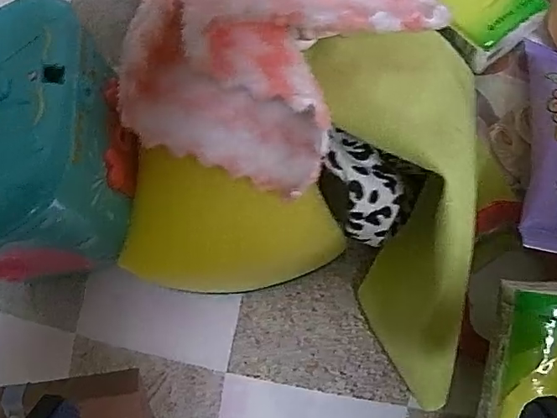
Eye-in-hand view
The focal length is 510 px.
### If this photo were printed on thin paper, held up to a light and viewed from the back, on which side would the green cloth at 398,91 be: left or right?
left

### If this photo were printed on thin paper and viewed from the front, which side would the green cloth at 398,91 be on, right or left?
right

